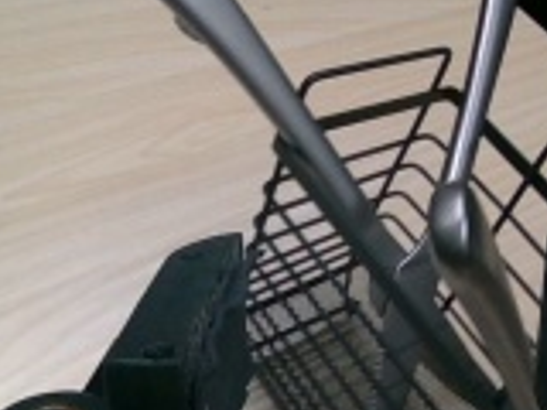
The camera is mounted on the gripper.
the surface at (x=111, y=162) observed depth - 38.3 cm
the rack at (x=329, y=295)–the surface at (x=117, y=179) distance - 12.0 cm
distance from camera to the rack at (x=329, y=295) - 35.4 cm
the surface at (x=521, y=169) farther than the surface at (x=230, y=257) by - 15.0 cm
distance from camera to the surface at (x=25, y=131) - 38.6 cm
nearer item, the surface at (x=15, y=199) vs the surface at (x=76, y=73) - The surface at (x=15, y=199)
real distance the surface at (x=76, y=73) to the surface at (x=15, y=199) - 9.6 cm
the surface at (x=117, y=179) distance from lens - 37.7 cm
